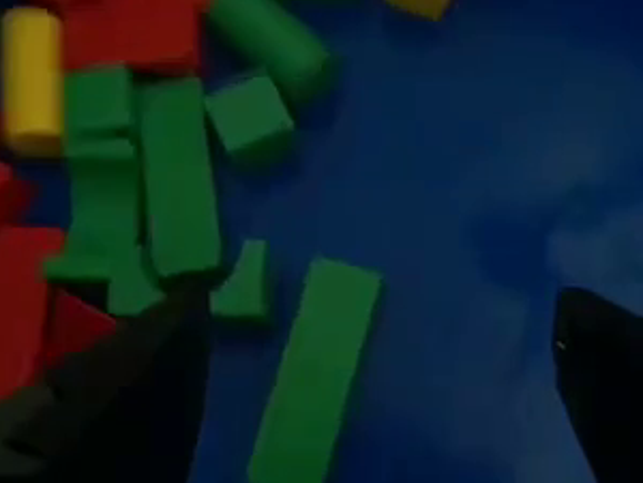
sensor-to-point at (189, 28) distance - 310 millimeters
lens-to-point at (279, 147) distance - 308 millimeters
measured distance the point at (78, 290) to the point at (532, 368) - 190 millimeters
